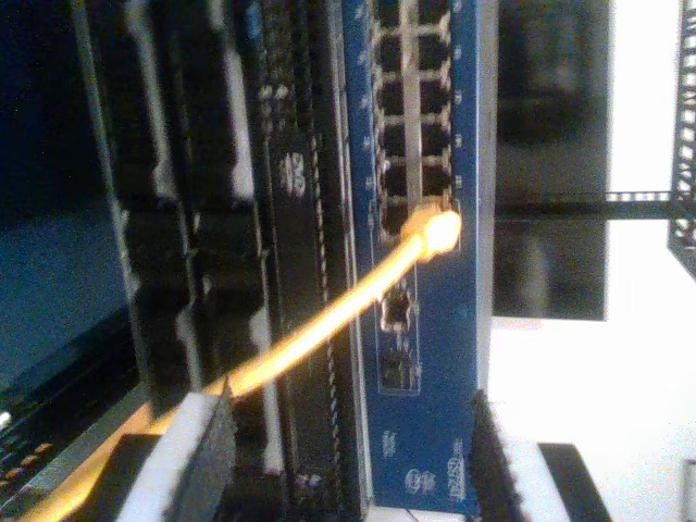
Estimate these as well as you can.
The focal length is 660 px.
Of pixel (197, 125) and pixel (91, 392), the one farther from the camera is pixel (91, 392).
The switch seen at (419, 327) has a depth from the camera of 243mm.
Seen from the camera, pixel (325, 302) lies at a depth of 237mm.
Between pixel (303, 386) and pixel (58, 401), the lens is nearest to pixel (303, 386).
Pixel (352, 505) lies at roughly 265mm from the camera.
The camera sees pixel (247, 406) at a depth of 259mm.
